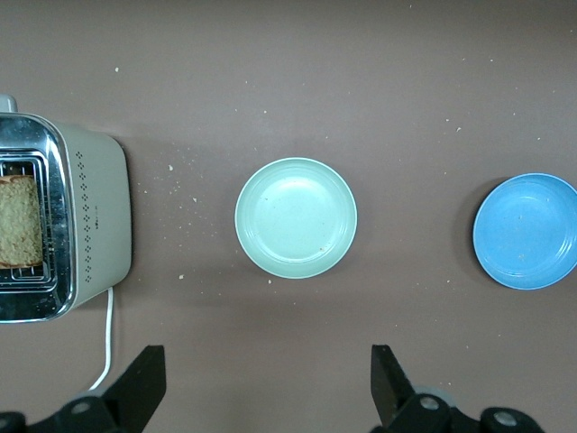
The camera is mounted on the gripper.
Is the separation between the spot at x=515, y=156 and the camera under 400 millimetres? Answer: No.
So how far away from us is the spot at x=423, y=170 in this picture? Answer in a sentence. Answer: In this image, the depth of the spot at x=423, y=170 is roughly 585 millimetres.
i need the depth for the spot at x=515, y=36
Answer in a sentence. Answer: From the look of it, the spot at x=515, y=36 is 566 millimetres from the camera.
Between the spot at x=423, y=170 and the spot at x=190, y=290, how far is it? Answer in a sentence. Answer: The straight-line distance between the spot at x=190, y=290 and the spot at x=423, y=170 is 444 millimetres.
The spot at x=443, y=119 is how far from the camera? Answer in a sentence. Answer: The camera sees the spot at x=443, y=119 at a depth of 578 millimetres.
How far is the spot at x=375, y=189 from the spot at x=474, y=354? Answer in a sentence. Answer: The spot at x=375, y=189 and the spot at x=474, y=354 are 349 millimetres apart.
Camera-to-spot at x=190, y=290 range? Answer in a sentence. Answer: The range from the camera to the spot at x=190, y=290 is 599 millimetres.
